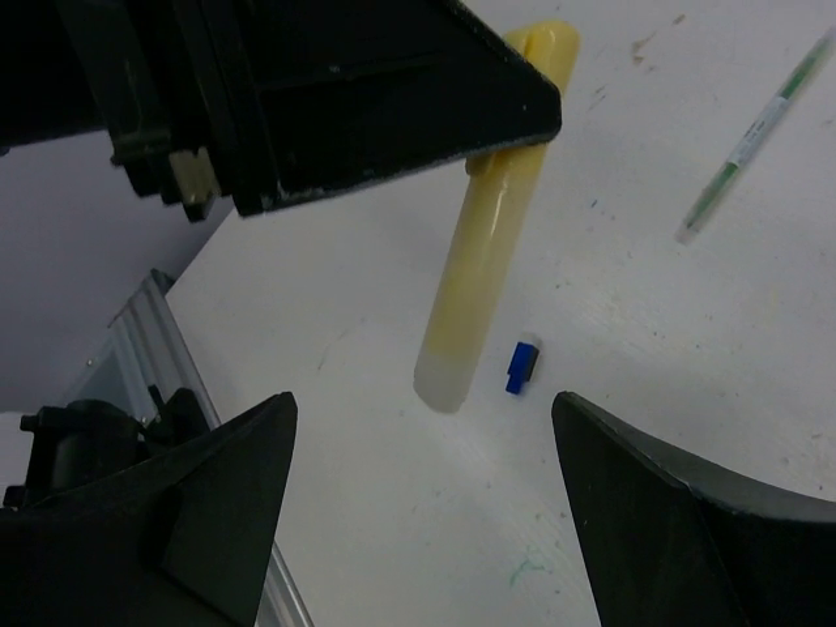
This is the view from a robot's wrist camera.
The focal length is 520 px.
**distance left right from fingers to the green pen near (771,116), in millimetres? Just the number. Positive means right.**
209

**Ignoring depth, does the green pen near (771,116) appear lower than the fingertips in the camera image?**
no

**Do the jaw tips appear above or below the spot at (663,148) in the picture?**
below

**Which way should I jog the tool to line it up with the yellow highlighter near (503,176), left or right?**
right

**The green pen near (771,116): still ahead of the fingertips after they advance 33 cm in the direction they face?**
no

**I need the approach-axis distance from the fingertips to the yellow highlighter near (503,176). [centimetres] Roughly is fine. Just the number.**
4

